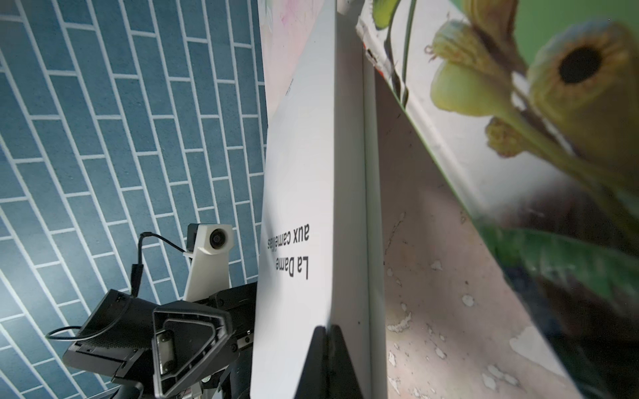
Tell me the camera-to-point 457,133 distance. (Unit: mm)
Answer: 85 mm
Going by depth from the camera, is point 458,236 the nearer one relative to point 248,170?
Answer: yes
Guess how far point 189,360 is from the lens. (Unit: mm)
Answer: 170 mm
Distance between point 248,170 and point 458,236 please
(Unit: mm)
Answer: 502 mm
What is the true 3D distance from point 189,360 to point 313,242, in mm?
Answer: 147 mm
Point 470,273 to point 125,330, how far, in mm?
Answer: 300 mm
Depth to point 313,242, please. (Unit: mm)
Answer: 111 mm
